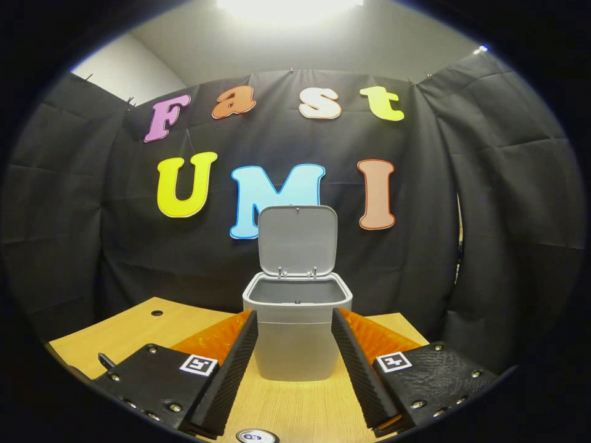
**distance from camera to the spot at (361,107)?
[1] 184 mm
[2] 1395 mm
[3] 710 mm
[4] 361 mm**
[3] 710 mm

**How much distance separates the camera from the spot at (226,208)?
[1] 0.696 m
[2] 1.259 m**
[1] 0.696 m

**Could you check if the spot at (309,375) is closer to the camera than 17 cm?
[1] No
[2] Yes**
[1] No

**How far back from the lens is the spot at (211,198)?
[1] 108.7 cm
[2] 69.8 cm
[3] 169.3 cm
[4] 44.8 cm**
[2] 69.8 cm

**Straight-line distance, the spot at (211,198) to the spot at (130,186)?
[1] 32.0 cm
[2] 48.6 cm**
[2] 48.6 cm

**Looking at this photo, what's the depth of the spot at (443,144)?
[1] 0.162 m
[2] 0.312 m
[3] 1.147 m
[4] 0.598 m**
[4] 0.598 m

